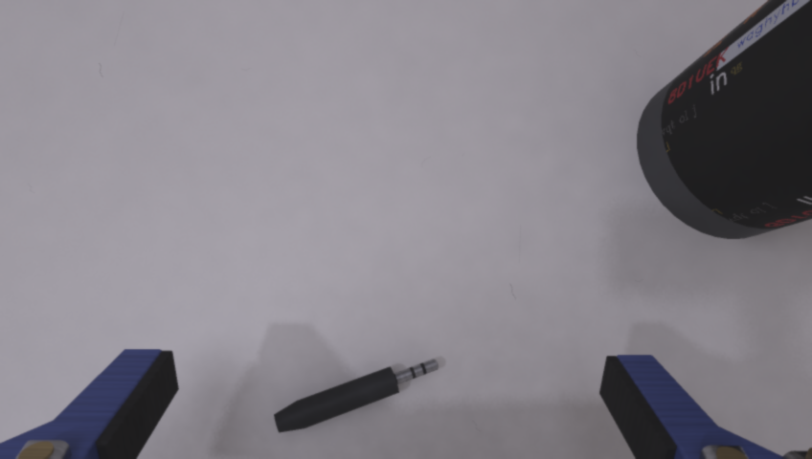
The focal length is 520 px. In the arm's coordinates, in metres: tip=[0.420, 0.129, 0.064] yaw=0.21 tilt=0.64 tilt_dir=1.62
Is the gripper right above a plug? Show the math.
Plug: pixel (348, 397)
Spot straight below the gripper: (373, 370)
Offset right in the picture ≈ -0.008 m
Offset up in the picture ≈ -0.008 m
Picture right, in the arm's axes = (cos(yaw), sin(yaw)) = (cos(0.21), sin(0.21)) = (0.978, 0.208)
Picture up, in the arm's axes = (-sin(yaw), cos(yaw)) = (-0.208, 0.978)
Move = offset right × picture right + offset up × picture up = -0.008 × (0.978, 0.208) + (-0.008) × (-0.208, 0.978) = (-0.006, -0.009) m
Target = tip + move = (0.420, 0.129) + (-0.006, -0.009) = (0.414, 0.120) m
Length of the move = √((-0.006)² + (-0.009)²) = 0.011 m
Lined up (within 0.02 m)? 0.011 < 0.02, so yes
